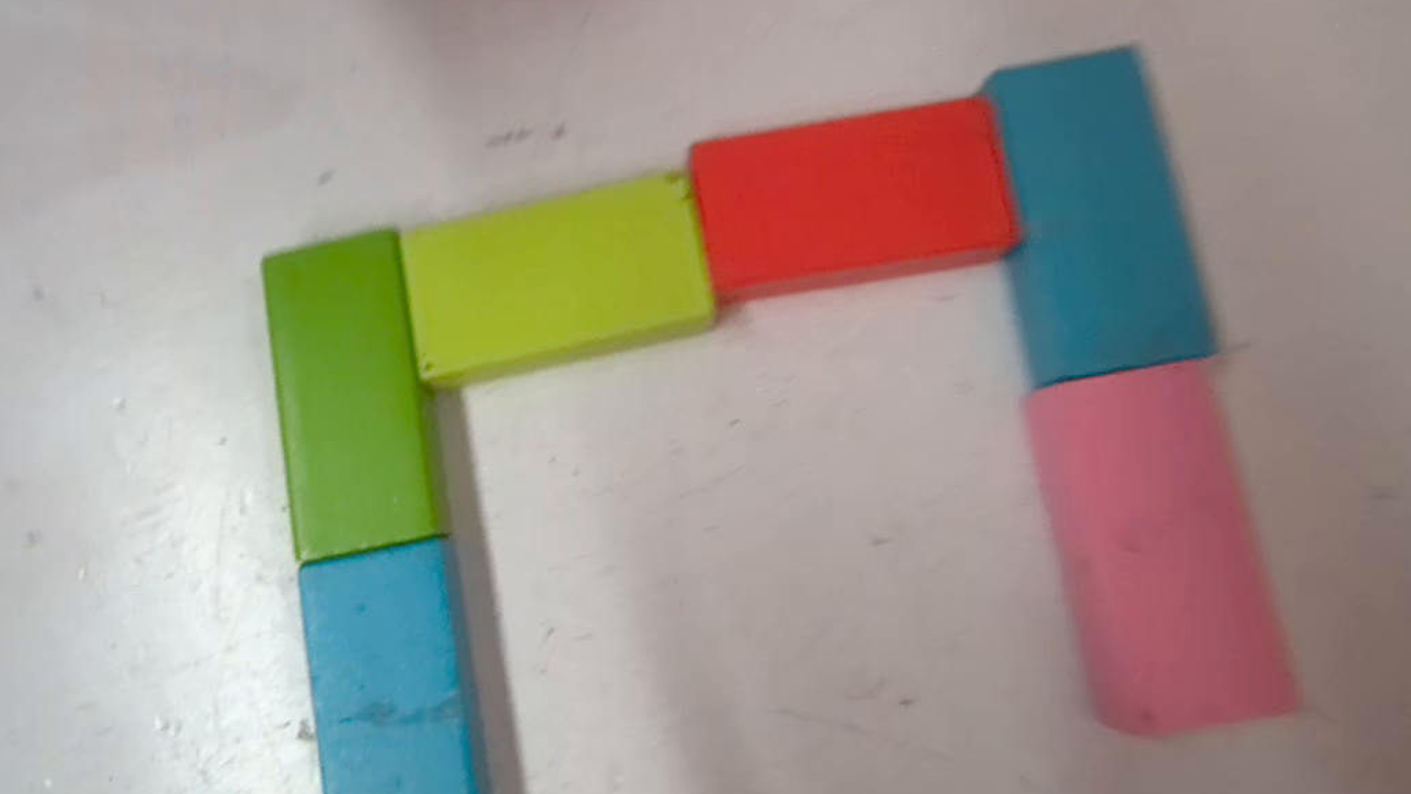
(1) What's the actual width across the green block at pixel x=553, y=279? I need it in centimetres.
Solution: 2.9 cm
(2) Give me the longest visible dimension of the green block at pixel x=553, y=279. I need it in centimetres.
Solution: 5.8 cm
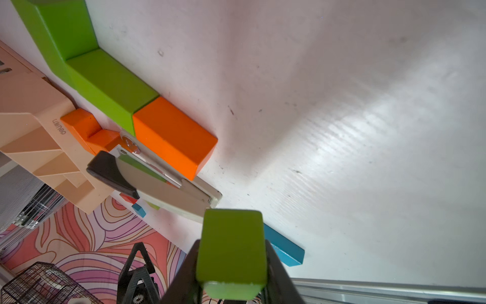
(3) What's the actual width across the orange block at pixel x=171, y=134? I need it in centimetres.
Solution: 3.9 cm
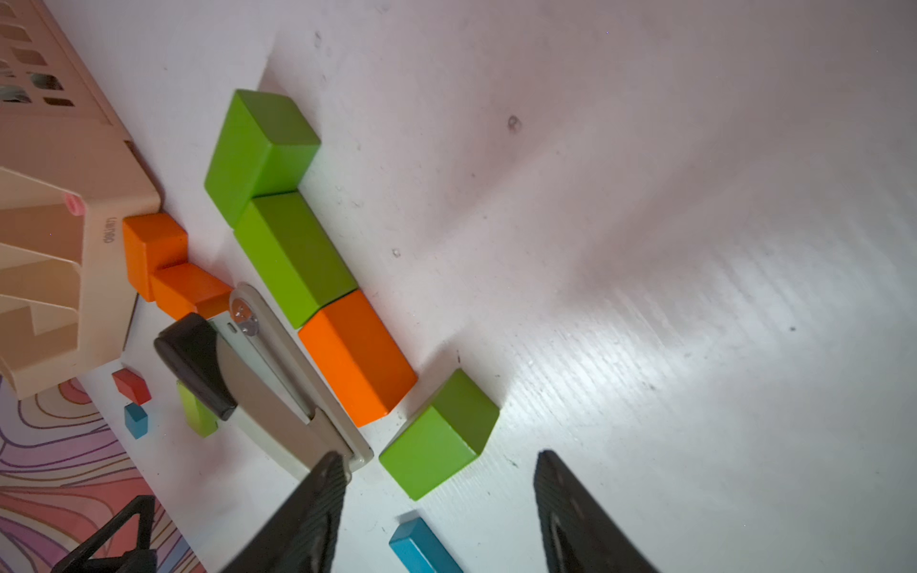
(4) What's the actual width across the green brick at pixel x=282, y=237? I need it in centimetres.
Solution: 3.9 cm
